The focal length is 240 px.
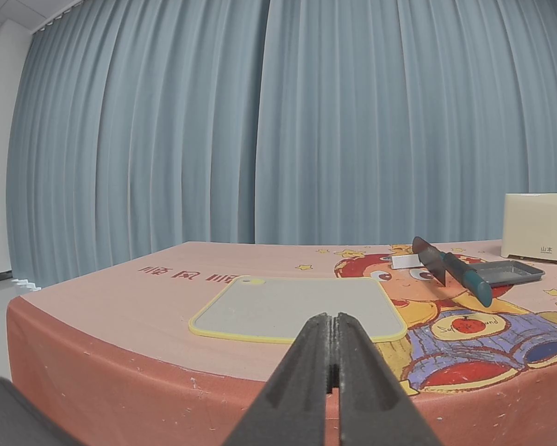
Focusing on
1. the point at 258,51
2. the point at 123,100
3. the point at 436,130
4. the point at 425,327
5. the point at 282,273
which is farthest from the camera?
the point at 123,100

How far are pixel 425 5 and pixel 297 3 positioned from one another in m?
0.804

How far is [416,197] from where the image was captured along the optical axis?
42.88 inches

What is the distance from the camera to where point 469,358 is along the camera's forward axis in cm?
16.8

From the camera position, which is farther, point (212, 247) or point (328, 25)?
point (328, 25)

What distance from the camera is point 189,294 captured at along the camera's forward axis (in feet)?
1.255

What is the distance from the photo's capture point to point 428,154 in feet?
3.488

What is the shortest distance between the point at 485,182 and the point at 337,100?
940 millimetres

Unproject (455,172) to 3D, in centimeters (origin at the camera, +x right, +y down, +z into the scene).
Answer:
(92.4, -25.4, 103.8)

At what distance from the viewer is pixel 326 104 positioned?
1.137 metres

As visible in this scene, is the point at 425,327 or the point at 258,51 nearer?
the point at 425,327

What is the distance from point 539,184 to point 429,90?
90.3 centimetres

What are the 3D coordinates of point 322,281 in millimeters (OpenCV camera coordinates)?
(75, 104, 416)

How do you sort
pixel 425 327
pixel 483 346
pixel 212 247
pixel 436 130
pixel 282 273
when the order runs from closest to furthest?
pixel 483 346
pixel 425 327
pixel 282 273
pixel 212 247
pixel 436 130

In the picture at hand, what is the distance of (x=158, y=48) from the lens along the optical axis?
4.331 ft

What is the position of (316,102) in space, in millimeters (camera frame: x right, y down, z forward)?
(186, -625, 1151)

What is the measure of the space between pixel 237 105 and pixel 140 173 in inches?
29.44

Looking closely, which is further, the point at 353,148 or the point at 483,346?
the point at 353,148

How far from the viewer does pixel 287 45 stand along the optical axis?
3.770 ft

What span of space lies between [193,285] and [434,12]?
1.790 metres

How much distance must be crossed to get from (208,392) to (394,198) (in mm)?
1165

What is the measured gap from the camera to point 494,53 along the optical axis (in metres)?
0.858

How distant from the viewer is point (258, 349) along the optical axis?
0.238 metres
